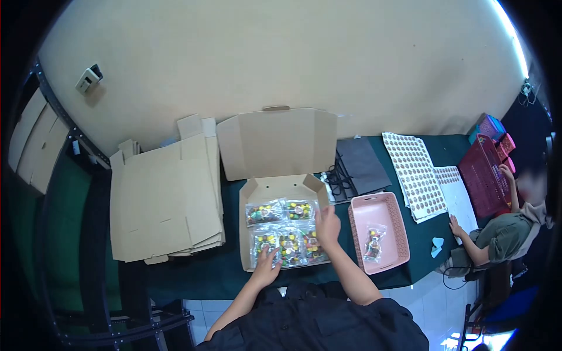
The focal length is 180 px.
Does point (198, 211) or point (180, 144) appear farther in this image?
point (180, 144)

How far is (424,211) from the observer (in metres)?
0.700

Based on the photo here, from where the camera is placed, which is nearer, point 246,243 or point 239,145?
point 246,243

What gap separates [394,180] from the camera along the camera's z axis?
772 mm

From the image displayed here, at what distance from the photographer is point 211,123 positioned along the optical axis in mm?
618

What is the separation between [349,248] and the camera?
0.696 m

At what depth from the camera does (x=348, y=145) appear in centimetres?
87.0

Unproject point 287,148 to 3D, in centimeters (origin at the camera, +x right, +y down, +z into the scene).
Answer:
(1.3, -12.5, 75.7)

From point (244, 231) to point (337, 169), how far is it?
0.485m

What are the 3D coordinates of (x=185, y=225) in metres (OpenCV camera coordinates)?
(-0.280, 0.135, 0.444)

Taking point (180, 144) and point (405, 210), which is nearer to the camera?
point (180, 144)

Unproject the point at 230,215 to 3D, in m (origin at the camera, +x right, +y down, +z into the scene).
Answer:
(-0.226, 0.157, 0.724)

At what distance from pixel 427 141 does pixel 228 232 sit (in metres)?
2.178

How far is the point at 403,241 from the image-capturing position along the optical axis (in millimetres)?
611

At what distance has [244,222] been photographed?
653 millimetres

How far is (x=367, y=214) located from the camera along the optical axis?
2.337ft

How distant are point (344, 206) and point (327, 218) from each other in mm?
255

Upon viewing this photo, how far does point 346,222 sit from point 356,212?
0.077 m

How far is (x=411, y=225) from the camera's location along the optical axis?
63.7 cm

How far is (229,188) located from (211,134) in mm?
252

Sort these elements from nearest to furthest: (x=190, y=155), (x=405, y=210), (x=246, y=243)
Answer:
(x=190, y=155) → (x=246, y=243) → (x=405, y=210)

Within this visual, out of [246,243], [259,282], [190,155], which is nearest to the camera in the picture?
[259,282]

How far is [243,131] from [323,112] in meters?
0.332
